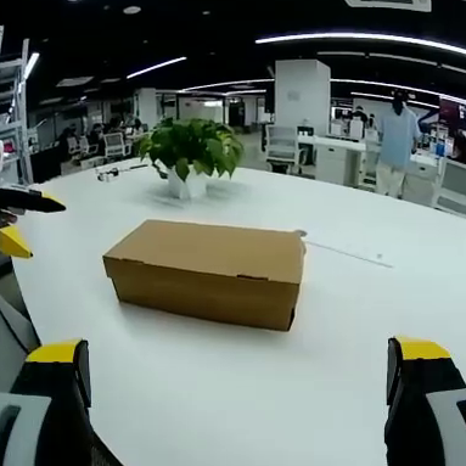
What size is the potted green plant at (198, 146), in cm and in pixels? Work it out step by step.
Physical span ≈ 28.5 cm
Edges: (163, 177), (224, 124)
Span in the image = √((224 − 163)² + (177 − 124)²) = 81 px
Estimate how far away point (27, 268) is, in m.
0.473
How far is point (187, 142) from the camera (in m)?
0.785
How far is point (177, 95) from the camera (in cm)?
545.1
